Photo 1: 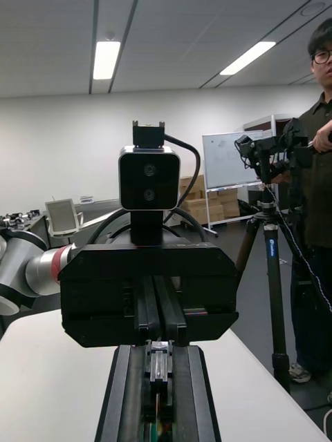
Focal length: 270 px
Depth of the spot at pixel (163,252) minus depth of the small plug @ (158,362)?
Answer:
About 0.08m.
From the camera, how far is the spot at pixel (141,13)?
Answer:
About 2.75m.
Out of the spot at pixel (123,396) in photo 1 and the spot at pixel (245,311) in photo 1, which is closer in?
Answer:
The spot at pixel (123,396) in photo 1.
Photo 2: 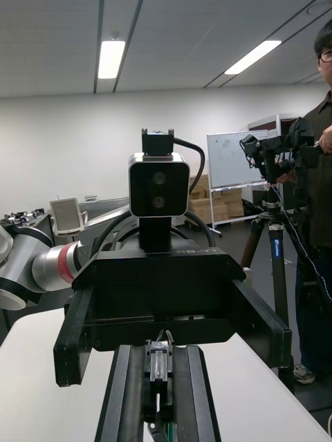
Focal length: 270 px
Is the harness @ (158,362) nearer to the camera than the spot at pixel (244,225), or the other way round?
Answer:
The harness @ (158,362).
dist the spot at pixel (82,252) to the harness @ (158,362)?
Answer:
About 0.31m.
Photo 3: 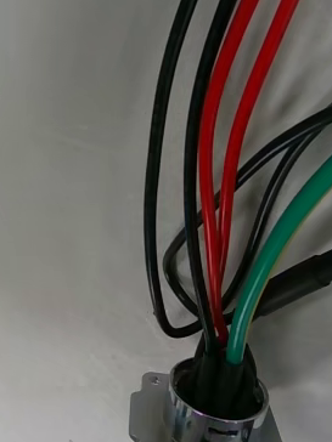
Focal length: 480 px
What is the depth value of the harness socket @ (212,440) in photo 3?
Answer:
About 0.09m.
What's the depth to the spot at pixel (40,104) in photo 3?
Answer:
About 0.10m.
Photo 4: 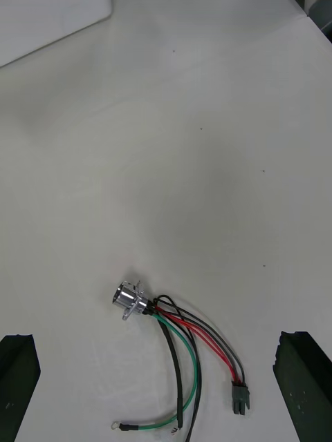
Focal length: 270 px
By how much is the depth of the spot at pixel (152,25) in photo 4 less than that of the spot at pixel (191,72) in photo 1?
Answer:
4.07m.
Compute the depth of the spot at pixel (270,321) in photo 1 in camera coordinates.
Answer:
About 2.10m.
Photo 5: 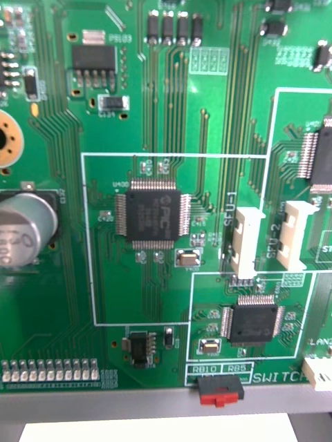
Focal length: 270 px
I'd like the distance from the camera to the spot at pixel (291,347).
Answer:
About 0.06m.
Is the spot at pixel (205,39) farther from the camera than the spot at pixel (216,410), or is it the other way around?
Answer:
The spot at pixel (216,410).
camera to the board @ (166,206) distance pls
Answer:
About 0.05m.
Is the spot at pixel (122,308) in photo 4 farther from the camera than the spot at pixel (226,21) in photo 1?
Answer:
No.
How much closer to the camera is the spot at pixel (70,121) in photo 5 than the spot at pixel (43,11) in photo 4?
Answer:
0.30m.
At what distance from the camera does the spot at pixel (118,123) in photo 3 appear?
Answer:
About 0.10m.
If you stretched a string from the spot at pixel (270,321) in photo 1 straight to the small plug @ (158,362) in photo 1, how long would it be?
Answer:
About 2.30m.
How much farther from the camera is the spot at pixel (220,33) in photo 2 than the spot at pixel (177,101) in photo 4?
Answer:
2.98m.
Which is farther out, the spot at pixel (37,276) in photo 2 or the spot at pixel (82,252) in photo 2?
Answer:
The spot at pixel (37,276) in photo 2.
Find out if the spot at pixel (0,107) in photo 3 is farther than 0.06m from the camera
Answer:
Yes.
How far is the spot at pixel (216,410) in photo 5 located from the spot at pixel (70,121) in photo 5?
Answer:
About 0.08m.
